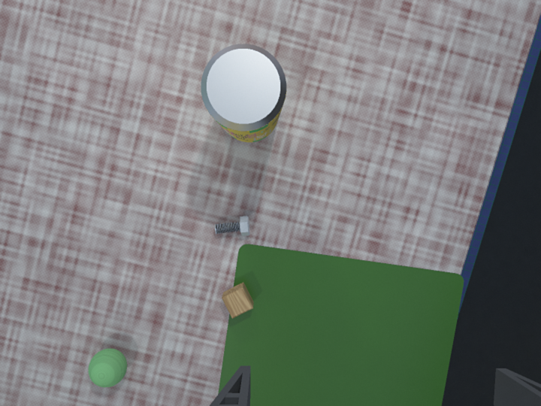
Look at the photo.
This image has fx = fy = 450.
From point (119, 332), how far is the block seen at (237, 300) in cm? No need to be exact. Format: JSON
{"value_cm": 12}

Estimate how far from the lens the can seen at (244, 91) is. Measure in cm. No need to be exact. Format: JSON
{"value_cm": 27}

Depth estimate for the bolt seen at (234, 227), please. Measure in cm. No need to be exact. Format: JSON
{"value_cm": 40}

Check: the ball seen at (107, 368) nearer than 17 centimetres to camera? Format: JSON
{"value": false}

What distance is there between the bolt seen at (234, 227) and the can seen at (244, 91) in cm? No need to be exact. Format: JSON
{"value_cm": 16}

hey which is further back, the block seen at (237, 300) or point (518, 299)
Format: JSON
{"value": "point (518, 299)"}

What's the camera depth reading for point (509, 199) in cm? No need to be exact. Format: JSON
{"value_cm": 100}

